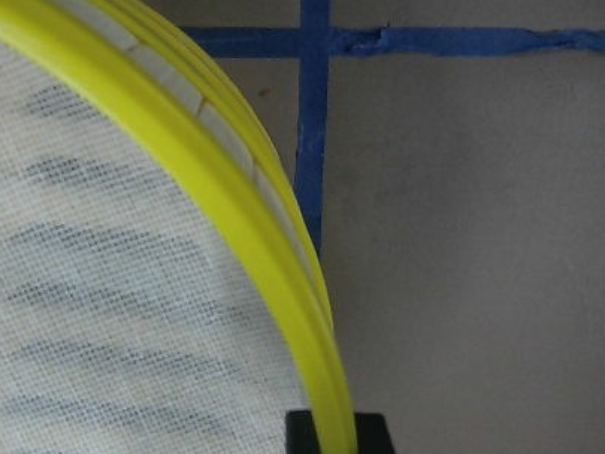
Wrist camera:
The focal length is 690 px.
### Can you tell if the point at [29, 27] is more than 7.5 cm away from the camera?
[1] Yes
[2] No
[1]

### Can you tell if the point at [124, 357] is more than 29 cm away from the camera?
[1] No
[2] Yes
[1]

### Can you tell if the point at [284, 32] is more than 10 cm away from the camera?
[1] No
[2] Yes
[2]

